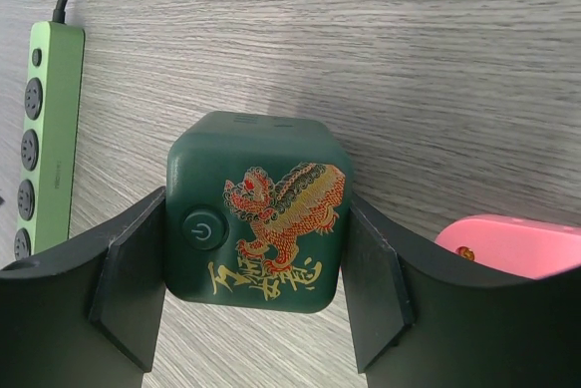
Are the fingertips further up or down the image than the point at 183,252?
The fingertips are further up in the image.
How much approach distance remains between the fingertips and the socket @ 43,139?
130 millimetres more.
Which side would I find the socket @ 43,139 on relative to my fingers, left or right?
From what I can see, left.
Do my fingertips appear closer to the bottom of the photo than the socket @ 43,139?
Yes.
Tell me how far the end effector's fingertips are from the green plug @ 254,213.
37 millimetres, roughly.
